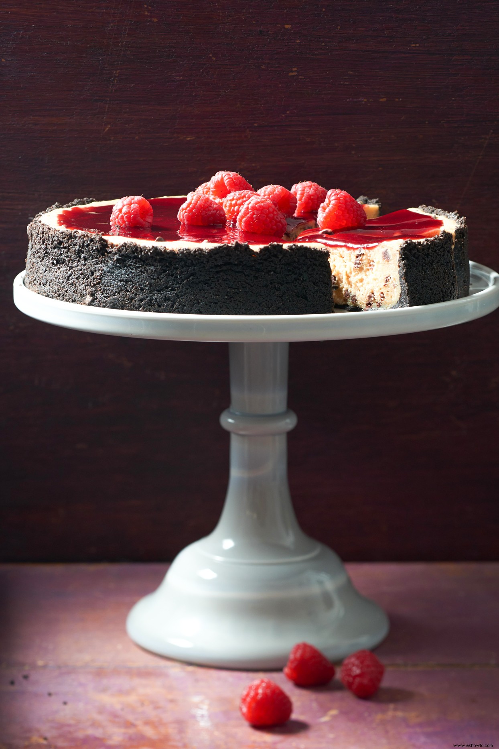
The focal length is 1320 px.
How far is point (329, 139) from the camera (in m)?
0.782
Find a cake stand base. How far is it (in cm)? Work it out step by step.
Position in the image: (256, 552)
Edges: (252, 666), (263, 343)
Span in the image = sqrt((263 - 252)^2 + (666 - 343)^2) = 323 px
Real span: about 17.3 cm
Depth = focal length * real span / span in the image = 1320 * 17.3 / 323 = 70.7 cm
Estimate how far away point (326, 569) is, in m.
0.718
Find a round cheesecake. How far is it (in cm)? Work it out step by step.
Position in the image: (243, 261)
Edges: (27, 258), (467, 264)
Span in the image = sqrt((467 - 27)^2 + (264 - 258)^2) = 440 px
Real span: about 20.7 cm
Depth = focal length * real span / span in the image = 1320 * 20.7 / 440 = 62.1 cm
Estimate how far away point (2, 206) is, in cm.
78.3
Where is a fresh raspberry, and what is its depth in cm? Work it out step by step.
Position in the image: (265, 703)
Edges: (242, 694), (290, 714)
Span in the image = sqrt((290 - 242)^2 + (714 - 694)^2) = 52 px
Real span: about 2.5 cm
Depth = focal length * real span / span in the image = 1320 * 2.5 / 52 = 63.5 cm
